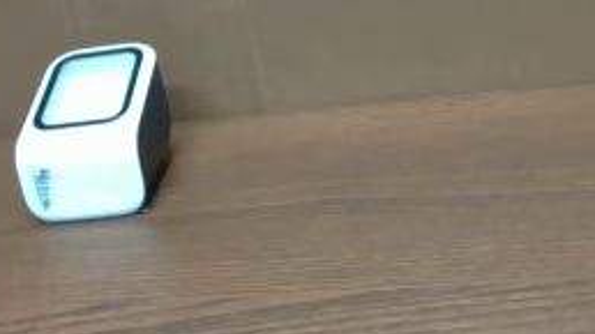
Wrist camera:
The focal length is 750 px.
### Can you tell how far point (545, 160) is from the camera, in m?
Around 0.502 m.

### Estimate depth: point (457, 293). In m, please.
It's roughly 0.396 m from the lens.

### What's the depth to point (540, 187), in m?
It's roughly 0.473 m from the lens.

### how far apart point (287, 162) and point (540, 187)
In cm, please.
18.8 cm or so.

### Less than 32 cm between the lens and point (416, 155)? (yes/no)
No.

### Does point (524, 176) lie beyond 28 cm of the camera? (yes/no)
Yes.

